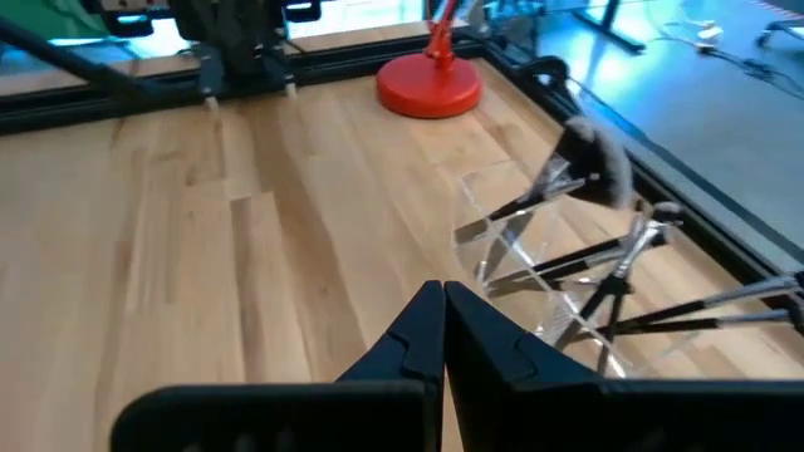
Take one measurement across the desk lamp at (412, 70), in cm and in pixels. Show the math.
Real size ≈ 11.3 cm
Edge pixels: (377, 81), (455, 57)
Size in the image = √((455 − 377)² + (81 − 57)²) = 82 px
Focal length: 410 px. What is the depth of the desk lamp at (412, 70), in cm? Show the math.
Distance from the camera = focal length × real size ÷ size in the image = 410 × 11.3 ÷ 82 = 56.5 cm
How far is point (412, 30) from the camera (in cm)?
69.1
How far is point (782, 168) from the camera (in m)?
1.750
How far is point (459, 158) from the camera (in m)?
0.468
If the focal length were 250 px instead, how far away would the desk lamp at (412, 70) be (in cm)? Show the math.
Distance from the camera = focal length × real size ÷ size in the image = 250 × 11.3 ÷ 82 = 34.5 cm
